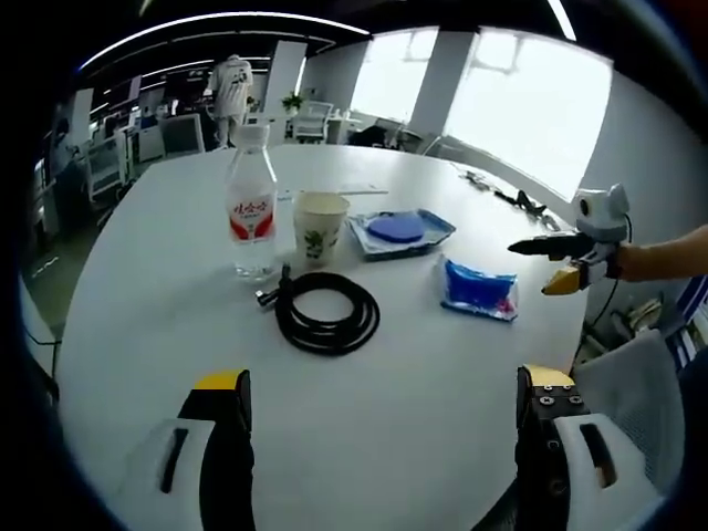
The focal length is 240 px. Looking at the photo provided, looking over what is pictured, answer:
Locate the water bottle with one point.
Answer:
(251, 199)

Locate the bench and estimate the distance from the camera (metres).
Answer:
(420,409), 0.187 metres

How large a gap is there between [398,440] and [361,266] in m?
0.230

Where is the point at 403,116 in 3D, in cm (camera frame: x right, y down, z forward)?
(39.6, -233.2, 292.5)

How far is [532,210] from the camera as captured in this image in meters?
0.954

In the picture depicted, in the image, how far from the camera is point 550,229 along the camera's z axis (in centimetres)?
89.1

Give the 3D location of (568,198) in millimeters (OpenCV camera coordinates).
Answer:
(1851, -718, 1616)

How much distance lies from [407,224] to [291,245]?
218 mm

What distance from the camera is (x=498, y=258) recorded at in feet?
1.520

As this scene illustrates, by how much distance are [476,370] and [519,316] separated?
0.154 metres

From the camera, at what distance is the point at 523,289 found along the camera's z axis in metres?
0.392

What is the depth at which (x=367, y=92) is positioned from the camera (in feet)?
10.580

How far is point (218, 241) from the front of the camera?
0.294 m

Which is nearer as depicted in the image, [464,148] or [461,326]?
[461,326]

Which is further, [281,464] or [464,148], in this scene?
[464,148]

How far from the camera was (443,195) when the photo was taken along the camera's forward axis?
715 mm

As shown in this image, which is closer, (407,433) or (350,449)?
(350,449)

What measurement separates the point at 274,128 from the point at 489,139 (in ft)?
8.533

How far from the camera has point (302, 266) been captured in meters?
0.301
